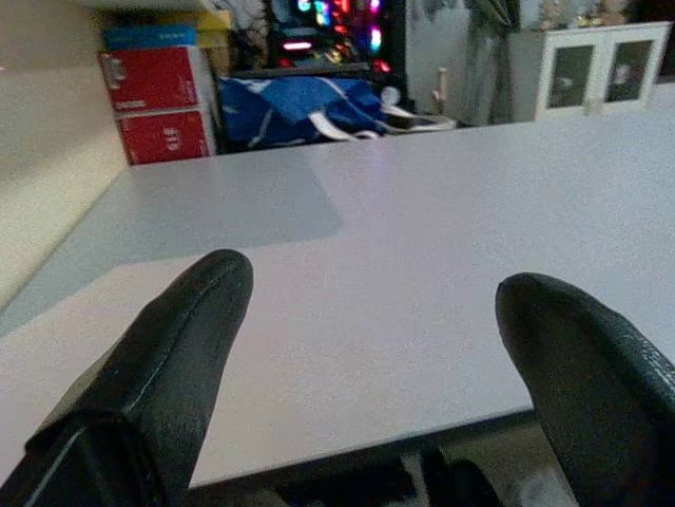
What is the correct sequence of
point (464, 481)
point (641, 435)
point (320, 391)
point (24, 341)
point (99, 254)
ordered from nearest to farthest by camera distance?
point (641, 435), point (320, 391), point (24, 341), point (99, 254), point (464, 481)

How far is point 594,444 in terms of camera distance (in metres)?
0.071

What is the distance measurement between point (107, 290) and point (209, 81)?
2.336 ft

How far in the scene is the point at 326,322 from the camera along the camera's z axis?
31.4cm

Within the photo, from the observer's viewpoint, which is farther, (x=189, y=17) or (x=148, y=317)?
(x=189, y=17)

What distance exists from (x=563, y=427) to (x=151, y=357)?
7.3 cm

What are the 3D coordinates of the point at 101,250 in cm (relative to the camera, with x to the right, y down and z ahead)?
(-25.7, -0.1, 46.2)

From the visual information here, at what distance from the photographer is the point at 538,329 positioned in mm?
88

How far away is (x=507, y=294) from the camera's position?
0.099 meters

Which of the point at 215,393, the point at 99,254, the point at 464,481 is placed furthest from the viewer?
the point at 464,481

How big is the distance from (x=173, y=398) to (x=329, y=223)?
16.46 inches

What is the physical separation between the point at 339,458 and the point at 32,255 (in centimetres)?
40.3

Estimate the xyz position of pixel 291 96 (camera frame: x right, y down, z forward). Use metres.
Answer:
(-0.105, -0.327, 0.913)

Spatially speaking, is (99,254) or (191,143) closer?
(99,254)

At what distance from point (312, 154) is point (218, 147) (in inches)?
10.61

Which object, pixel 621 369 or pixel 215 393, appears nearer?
pixel 621 369

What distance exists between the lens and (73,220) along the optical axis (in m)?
0.548

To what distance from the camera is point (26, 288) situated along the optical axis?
0.397m

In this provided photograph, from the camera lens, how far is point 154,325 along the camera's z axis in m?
0.069

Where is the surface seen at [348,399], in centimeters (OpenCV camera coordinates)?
(0.4, 8.5, 24.7)

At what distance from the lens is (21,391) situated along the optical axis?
0.900ft

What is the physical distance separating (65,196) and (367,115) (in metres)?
0.656

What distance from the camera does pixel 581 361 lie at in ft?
0.242
